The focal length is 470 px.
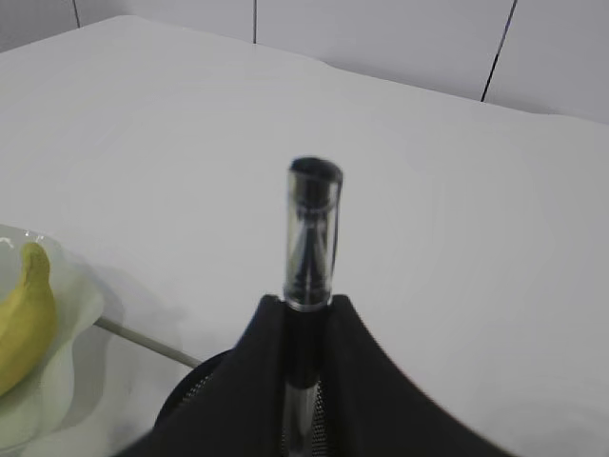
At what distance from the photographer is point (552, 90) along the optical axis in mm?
693

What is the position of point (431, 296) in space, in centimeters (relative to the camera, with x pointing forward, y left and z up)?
(38.0, -10.1, -7.0)

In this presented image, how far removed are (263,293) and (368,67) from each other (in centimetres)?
54.0

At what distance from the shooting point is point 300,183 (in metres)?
0.098

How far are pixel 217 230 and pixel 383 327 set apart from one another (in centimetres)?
17.2

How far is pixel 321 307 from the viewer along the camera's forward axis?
0.107 metres

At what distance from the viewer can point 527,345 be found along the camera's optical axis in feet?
1.140

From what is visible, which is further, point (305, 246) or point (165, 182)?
point (165, 182)

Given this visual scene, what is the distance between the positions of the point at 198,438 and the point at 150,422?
0.249 m

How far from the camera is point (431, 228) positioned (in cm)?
45.0

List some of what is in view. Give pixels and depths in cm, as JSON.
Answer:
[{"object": "pen", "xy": [311, 233], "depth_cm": 10.1}]

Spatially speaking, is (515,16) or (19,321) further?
(515,16)

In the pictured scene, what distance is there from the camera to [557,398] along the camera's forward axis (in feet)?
1.029

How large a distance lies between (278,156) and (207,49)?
373mm

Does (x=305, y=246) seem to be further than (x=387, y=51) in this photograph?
No

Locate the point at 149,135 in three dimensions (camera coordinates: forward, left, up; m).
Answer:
(0.556, 0.186, 0.088)

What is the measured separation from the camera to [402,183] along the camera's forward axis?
0.512m

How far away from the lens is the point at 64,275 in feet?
0.961
